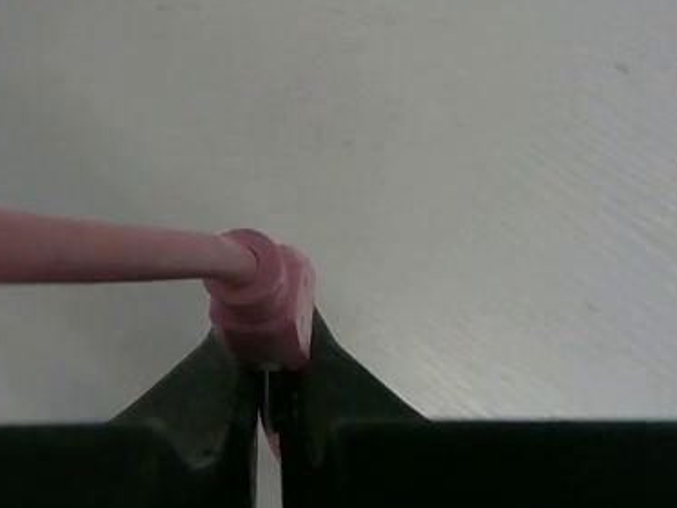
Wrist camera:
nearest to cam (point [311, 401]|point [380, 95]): point [311, 401]
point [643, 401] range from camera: 24.0 centimeters
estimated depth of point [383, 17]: 26.1 centimeters
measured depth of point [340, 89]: 25.7 centimeters
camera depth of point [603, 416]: 24.0 centimeters
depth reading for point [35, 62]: 25.8 centimeters
